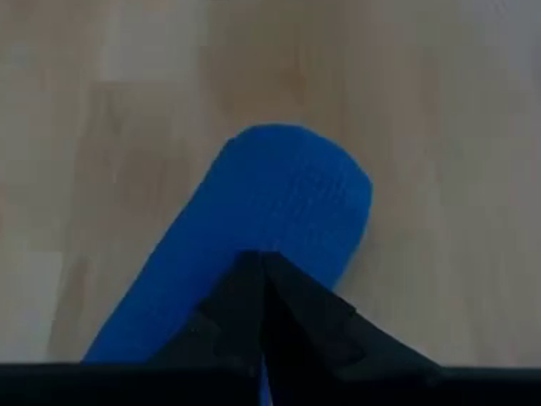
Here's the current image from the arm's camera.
**How far back is the surface at (134, 102) relative to the surface at (376, 262), as seen by the camera in m?**
0.029

**Estimate the real-world distance between the surface at (231, 80) and the surface at (400, 140). Use m.**
0.070

**What's the camera's distance to the surface at (191, 6) in m?**
0.208

**Looking at this photo, what's the depth of the surface at (231, 80) in m?**
0.189

**How much distance separates the camera from the surface at (400, 140) in m?**
0.176

**I need to know: is the surface at (254, 112) over 0.14 m from the camera? Yes or no?**
yes

**Camera distance of the surface at (13, 203) in m?**
0.165

